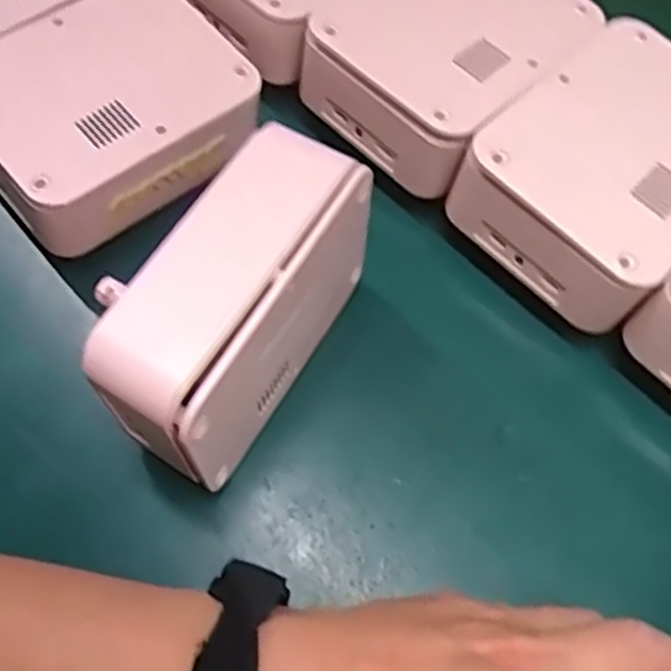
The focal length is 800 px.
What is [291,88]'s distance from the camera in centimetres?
41.3

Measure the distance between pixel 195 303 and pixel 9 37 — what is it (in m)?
0.167

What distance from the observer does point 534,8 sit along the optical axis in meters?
0.397

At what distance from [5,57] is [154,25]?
7.8 cm

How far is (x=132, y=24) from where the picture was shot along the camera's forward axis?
0.393m

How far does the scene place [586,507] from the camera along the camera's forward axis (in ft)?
1.176

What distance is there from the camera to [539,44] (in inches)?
15.10

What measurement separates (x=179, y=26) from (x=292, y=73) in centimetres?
6.4

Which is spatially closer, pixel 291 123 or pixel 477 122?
pixel 477 122

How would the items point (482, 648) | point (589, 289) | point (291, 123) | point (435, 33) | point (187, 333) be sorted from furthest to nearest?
point (291, 123), point (435, 33), point (589, 289), point (187, 333), point (482, 648)

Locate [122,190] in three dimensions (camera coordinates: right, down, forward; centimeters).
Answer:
(-9.7, -6.6, 35.6)

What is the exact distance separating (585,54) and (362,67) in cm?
10.6

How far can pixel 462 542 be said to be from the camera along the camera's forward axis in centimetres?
35.0

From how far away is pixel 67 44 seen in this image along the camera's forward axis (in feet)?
1.242

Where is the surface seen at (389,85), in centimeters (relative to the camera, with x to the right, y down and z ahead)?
(2.4, -11.1, 36.0)

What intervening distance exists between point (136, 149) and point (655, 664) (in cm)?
29.0

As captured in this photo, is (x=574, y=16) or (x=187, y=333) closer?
(x=187, y=333)

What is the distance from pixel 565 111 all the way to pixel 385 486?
18.4 cm

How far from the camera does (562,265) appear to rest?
347mm

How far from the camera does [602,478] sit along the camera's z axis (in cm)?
36.2

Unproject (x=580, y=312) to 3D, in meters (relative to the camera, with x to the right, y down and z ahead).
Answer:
(0.106, -0.010, 0.358)

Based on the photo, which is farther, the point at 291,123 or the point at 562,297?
the point at 291,123

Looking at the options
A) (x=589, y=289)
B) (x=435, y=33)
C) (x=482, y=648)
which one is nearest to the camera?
(x=482, y=648)
